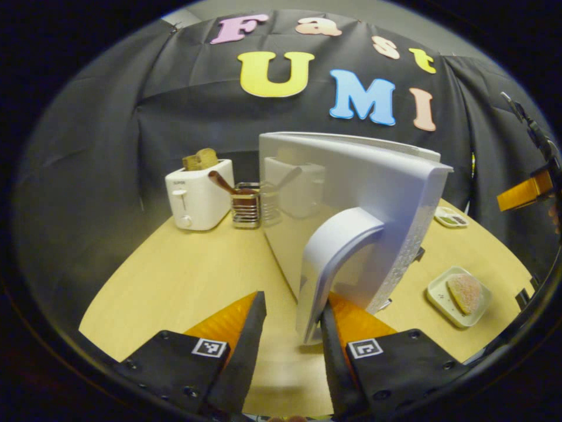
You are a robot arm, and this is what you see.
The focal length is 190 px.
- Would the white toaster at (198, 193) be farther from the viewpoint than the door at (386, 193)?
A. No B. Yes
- B. Yes
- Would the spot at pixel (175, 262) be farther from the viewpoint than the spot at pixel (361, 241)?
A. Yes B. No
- A. Yes
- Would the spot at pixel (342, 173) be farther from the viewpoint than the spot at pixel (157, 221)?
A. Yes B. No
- B. No
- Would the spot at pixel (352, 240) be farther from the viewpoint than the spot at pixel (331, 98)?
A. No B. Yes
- A. No
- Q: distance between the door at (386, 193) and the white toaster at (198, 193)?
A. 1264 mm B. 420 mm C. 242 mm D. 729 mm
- B. 420 mm
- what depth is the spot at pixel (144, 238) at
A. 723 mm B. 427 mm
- A. 723 mm
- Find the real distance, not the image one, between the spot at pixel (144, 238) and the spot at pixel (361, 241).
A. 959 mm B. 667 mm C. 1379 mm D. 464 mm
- A. 959 mm
